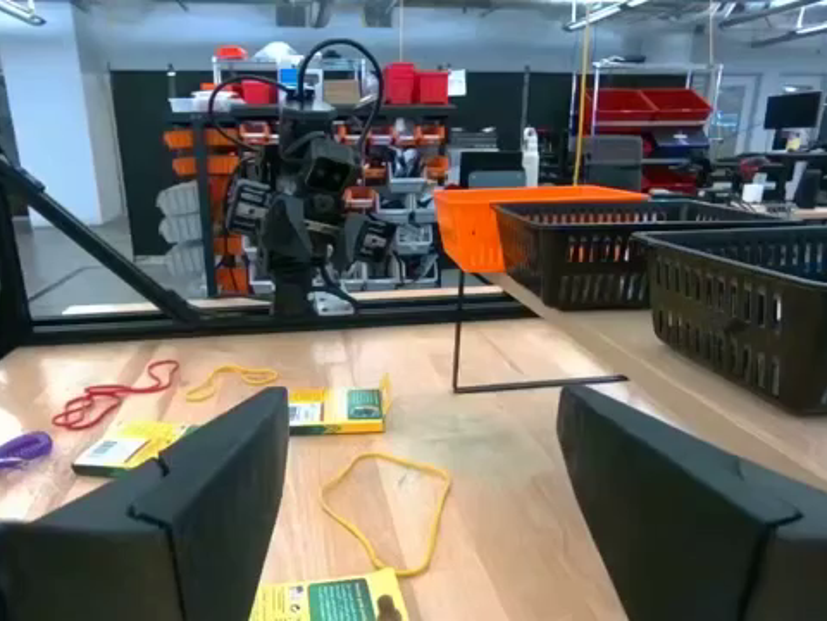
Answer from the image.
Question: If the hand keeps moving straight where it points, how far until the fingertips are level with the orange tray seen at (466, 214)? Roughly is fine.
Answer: It's 34 cm.

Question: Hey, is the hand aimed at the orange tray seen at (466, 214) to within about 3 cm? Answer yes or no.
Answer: no

